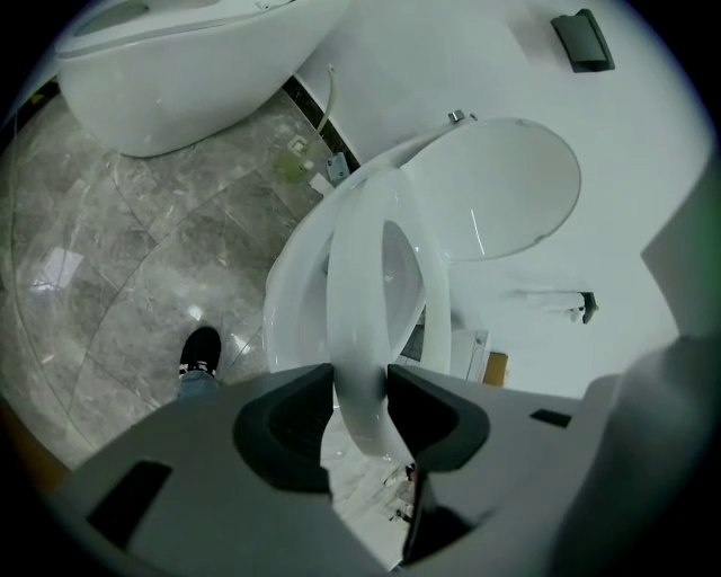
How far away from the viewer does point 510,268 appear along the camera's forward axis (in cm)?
69.5

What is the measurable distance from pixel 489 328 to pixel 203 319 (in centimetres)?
169.1

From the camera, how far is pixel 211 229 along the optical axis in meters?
0.411

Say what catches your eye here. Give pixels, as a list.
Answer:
- ring (354, 282)

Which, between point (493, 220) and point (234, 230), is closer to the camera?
point (493, 220)

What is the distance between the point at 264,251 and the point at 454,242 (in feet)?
1.966

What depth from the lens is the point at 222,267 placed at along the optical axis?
443 mm

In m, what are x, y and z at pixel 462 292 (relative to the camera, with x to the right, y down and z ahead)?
(0.685, 0.046, 1.014)

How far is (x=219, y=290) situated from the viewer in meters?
0.438

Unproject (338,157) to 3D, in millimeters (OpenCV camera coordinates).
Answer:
(-91, -583, 657)

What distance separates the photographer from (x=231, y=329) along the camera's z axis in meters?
0.459

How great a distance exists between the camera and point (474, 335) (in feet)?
3.006

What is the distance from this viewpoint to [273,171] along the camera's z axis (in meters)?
0.519

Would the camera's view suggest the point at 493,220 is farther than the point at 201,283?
No

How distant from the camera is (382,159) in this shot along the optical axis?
336mm

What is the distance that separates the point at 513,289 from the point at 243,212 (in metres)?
1.323

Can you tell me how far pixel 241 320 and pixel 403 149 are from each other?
0.670 m

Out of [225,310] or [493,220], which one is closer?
[493,220]
